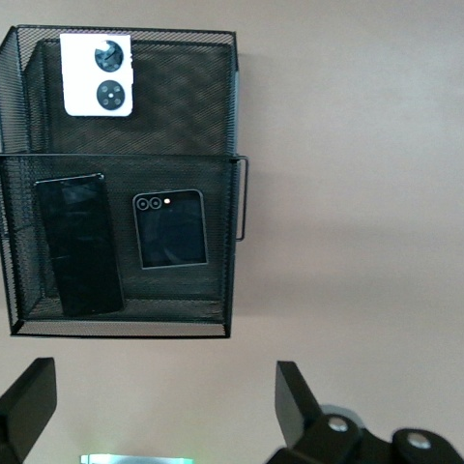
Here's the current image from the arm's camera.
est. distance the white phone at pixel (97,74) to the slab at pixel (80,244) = 18.4 cm
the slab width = 6.9 cm
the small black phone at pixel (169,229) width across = 7.0 cm
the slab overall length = 15.2 cm
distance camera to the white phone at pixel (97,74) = 40.4 cm
